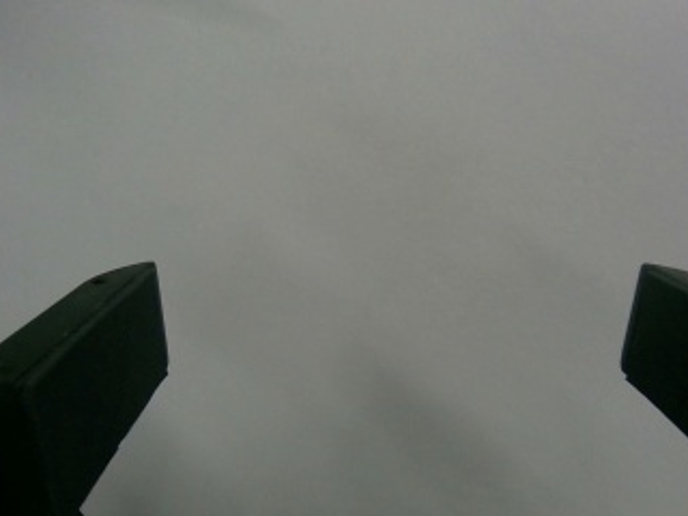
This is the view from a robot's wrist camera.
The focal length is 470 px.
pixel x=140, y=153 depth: 20cm
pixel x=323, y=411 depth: 15cm
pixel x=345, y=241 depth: 18cm
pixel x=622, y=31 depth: 24cm
